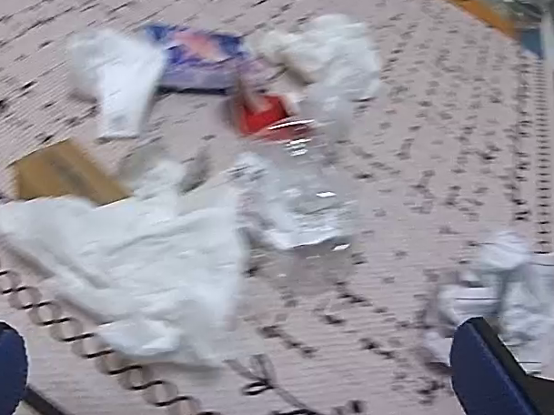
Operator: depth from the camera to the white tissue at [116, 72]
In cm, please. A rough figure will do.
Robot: 29 centimeters.
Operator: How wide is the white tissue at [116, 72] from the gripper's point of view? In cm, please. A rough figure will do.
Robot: 5 centimeters.
